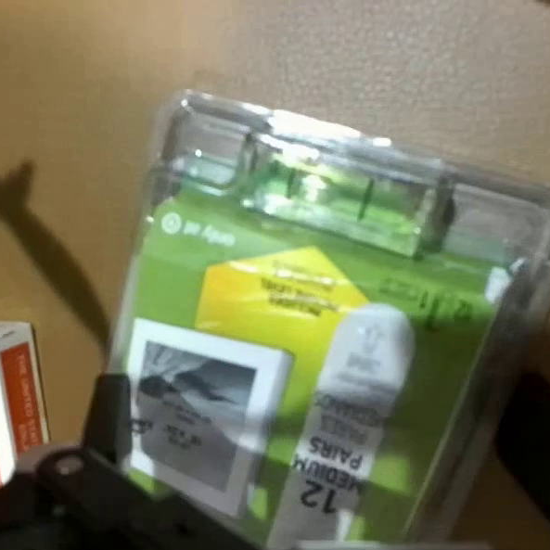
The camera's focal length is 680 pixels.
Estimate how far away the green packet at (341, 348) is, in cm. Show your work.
Physical size ≈ 8.9 cm
Opposite edges: (127, 283), (502, 398)
Apparent size = sqrt((502 - 127)^2 + (398 - 283)^2) = 392 px
Depth = focal length * physical size / apparent size = 680 * 8.9 / 392 = 15.4 cm
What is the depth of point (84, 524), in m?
0.101
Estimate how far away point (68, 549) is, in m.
0.114
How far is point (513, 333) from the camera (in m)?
0.147
